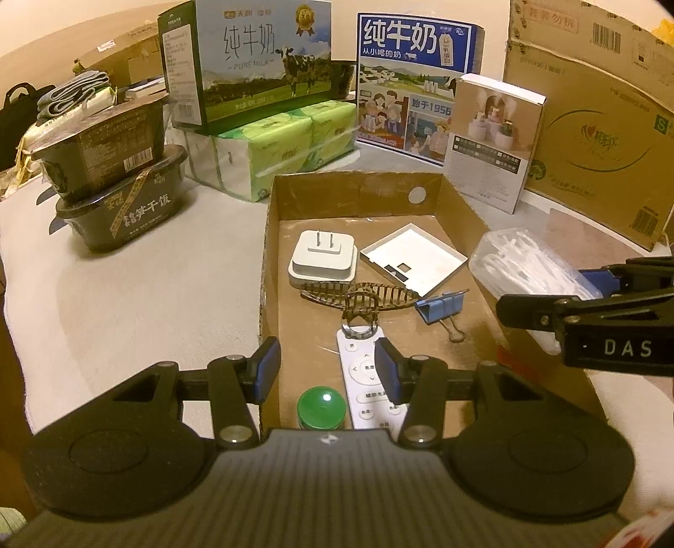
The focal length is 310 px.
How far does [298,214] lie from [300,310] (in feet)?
0.473

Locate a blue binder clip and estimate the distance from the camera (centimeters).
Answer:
(440, 304), 26.2 centimeters

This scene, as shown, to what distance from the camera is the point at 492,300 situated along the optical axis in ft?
0.902

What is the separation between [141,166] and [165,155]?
4.3 cm

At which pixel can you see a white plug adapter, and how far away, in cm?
(322, 259), 28.8 cm

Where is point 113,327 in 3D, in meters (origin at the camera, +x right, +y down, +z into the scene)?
(-0.216, 0.060, 0.257)

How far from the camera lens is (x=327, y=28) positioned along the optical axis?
1.429ft

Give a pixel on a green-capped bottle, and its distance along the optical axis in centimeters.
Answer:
[321, 407], 17.7 centimeters

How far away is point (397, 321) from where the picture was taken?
27.2 cm

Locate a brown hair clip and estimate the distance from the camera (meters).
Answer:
(358,295), 0.282 meters

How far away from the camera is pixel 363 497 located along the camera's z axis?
0.141 feet

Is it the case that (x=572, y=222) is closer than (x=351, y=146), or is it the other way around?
(x=572, y=222)

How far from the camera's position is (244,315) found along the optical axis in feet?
0.907

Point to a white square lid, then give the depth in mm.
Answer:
(413, 259), 330 mm

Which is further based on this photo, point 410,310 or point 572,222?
point 572,222

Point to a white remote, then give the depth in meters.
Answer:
(365, 380), 0.213 meters

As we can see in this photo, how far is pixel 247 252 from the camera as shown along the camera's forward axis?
345 mm

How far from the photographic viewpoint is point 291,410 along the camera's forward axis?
207 mm

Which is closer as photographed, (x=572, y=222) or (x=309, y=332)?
(x=309, y=332)

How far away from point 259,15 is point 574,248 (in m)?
0.568

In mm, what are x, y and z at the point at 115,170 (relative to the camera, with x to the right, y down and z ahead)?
(-262, -118, 308)

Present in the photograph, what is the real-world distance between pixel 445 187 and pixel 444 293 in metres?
0.144

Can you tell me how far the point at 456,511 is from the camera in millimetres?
37
